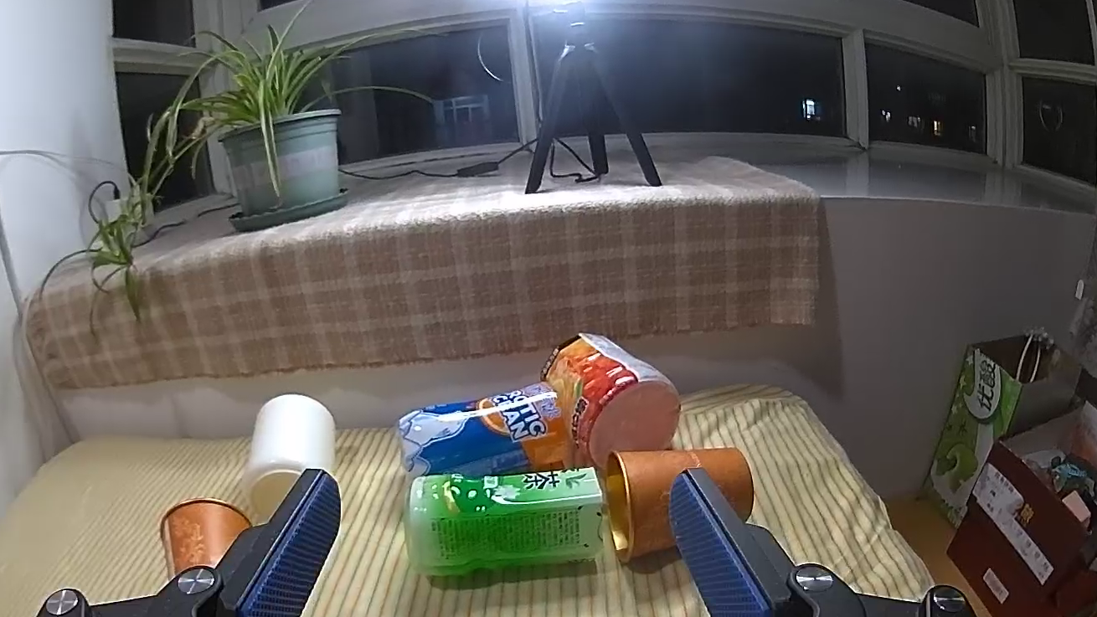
Tell me the actual length of the green bottle at pixel <461, 522>. No need to be exact.
12 cm.
Need depth of the green bottle at pixel <461, 522> from the camera. No need to be exact.
28 cm.
What's the range from the camera to the white cup at pixel <294, 429>? No need to be exact.
37 cm.
